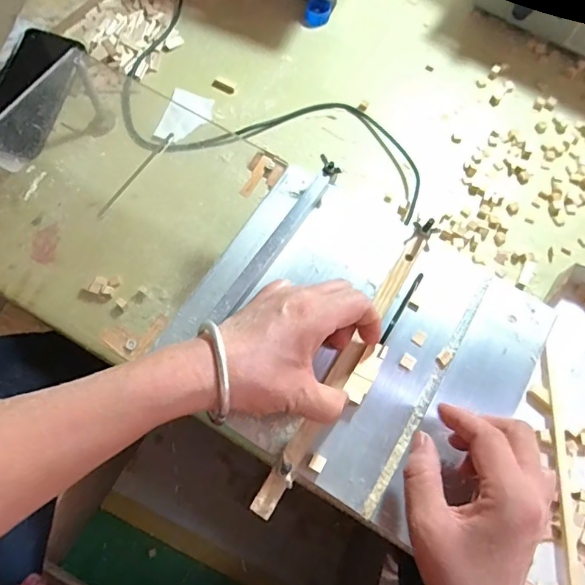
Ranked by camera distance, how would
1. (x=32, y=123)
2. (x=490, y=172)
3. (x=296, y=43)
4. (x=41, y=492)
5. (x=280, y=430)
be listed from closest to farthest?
(x=41, y=492) < (x=280, y=430) < (x=32, y=123) < (x=490, y=172) < (x=296, y=43)

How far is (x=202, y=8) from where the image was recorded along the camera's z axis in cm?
62.6

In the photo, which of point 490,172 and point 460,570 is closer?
point 460,570

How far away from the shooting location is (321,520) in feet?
2.22

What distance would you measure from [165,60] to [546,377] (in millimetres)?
556

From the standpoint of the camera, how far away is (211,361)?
288 millimetres

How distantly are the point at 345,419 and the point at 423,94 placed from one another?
1.414ft

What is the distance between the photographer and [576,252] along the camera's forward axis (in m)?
0.53

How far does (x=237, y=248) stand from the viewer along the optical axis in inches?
16.07

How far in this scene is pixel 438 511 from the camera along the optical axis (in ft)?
0.94

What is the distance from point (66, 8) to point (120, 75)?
4.73 inches

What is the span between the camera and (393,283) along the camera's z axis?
0.40 meters

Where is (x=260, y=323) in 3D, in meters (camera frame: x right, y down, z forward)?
(-0.021, 0.020, 0.312)

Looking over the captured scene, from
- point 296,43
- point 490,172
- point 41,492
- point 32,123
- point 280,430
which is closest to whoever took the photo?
point 41,492

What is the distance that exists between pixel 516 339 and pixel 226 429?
9.57 inches

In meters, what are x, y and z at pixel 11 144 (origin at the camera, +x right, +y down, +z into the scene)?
(-0.256, -0.134, 0.433)

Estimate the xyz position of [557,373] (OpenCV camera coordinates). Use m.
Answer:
(0.260, 0.079, 0.475)

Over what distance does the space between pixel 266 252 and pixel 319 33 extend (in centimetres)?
38.8

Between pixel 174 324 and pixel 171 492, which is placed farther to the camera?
pixel 171 492

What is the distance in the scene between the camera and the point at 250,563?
63.9 cm

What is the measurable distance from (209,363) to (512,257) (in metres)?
0.38

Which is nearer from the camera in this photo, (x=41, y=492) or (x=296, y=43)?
(x=41, y=492)

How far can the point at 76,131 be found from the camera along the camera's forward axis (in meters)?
0.55
